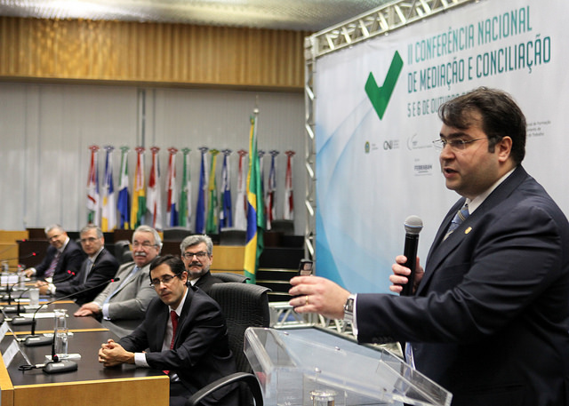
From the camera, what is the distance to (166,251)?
32.2ft

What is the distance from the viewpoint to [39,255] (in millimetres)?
10023

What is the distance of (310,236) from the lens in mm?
7879

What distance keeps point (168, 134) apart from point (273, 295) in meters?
4.72

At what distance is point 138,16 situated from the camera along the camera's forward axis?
1168 centimetres

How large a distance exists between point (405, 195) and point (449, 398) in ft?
15.6

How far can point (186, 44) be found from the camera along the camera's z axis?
12.3 meters

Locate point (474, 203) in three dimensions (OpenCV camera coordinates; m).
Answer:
(0.47, 0.00, 1.63)

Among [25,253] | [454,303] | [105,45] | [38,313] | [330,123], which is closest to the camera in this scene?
[454,303]

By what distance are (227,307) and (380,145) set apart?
3213 mm

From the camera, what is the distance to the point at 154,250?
5.62 metres

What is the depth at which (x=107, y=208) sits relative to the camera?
12.4 meters

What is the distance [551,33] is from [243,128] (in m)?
9.23

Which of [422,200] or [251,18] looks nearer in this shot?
[422,200]

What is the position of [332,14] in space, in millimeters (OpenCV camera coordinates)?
(808, -3143, 10969)

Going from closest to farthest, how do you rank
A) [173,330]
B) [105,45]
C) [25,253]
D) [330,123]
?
1. [173,330]
2. [330,123]
3. [25,253]
4. [105,45]

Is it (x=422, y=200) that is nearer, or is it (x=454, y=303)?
(x=454, y=303)

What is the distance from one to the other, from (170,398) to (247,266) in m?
4.86

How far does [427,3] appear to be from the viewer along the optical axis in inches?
223

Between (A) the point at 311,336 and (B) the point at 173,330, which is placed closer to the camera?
(B) the point at 173,330

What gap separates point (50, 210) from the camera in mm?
12648

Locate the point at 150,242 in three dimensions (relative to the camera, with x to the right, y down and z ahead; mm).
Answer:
(-1135, 332, 5578)

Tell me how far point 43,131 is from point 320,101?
7.17 metres
